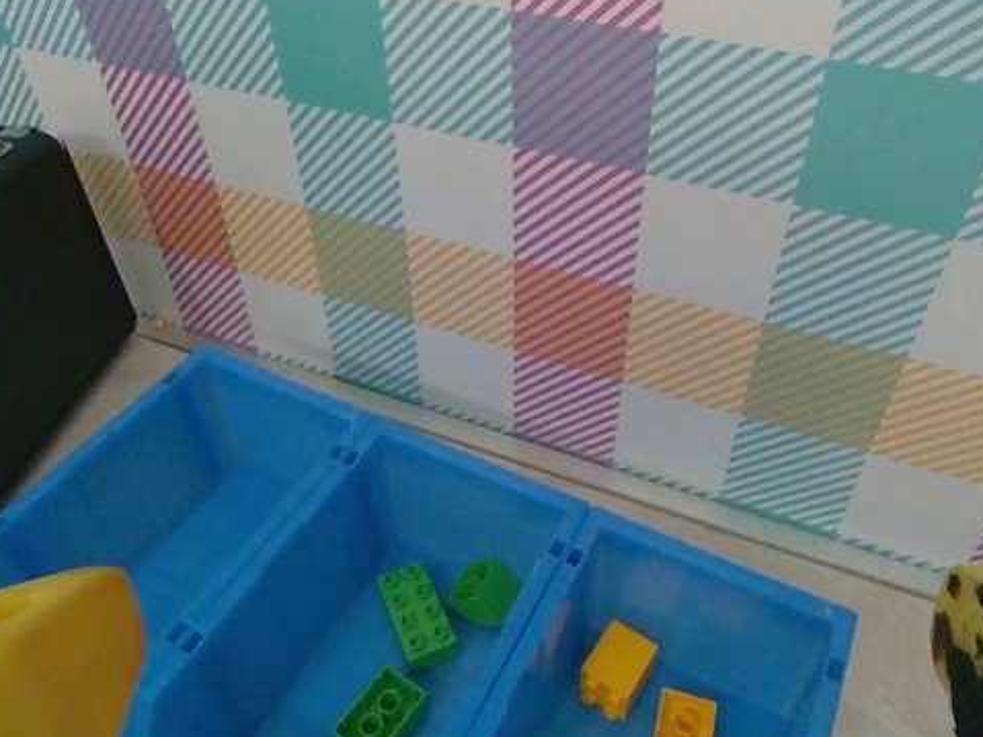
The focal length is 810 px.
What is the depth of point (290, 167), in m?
0.602
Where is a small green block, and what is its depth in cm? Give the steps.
Location: (413, 602)
Edges: (401, 570), (437, 663)
Size in pixels = sqrt((437 - 401)^2 + (663 - 570)^2) = 100 px
True size ≈ 6.5 cm
Distance = focal length * true size / size in pixels = 810 * 6.5 / 100 = 52.6 cm
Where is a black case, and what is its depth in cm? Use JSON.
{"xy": [3, 302], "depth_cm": 57.6}
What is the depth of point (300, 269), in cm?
66.9
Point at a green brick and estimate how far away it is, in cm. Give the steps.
Location: (485, 592)
Edges: (470, 620), (502, 563)
Size in pixels = sqrt((502 - 470)^2 + (620 - 563)^2) = 65 px
True size ≈ 4.2 cm
Distance = focal length * true size / size in pixels = 810 * 4.2 / 65 = 52.3 cm
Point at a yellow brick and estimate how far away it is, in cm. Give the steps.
Location: (612, 674)
Edges: (598, 704), (635, 630)
Size in pixels = sqrt((635 - 598)^2 + (704 - 630)^2) = 83 px
True size ≈ 4.8 cm
Distance = focal length * true size / size in pixels = 810 * 4.8 / 83 = 46.8 cm
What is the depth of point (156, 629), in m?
0.530
